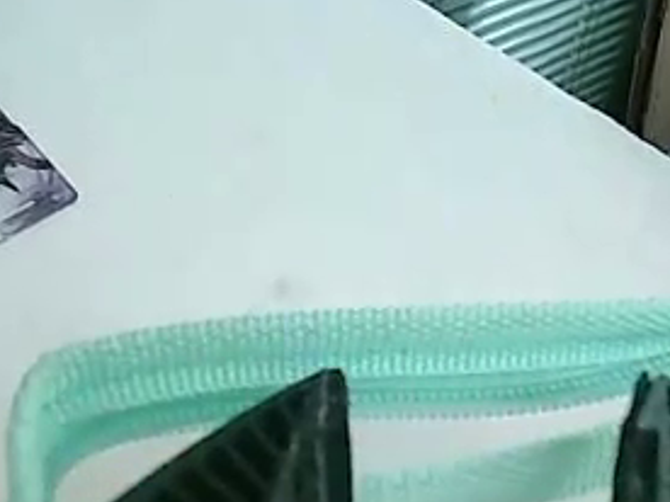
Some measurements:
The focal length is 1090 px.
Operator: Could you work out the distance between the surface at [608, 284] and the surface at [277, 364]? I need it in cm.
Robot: around 33.6 centimeters
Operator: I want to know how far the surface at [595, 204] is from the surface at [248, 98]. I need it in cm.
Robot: around 17.8 centimeters
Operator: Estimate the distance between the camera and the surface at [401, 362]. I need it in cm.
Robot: around 15.9 centimeters
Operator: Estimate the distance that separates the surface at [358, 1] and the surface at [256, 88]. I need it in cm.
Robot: around 10.8 centimeters
